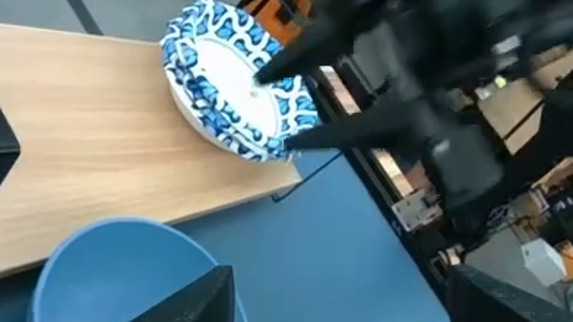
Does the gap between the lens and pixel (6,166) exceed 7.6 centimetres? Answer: Yes.
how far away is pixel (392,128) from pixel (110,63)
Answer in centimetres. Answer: ~29.8 centimetres.
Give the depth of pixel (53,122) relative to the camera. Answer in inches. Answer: ~14.5 inches.
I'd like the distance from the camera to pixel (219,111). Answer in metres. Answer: ~0.420 metres.
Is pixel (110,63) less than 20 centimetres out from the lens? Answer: No.
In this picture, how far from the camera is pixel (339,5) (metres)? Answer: ~0.281 metres.
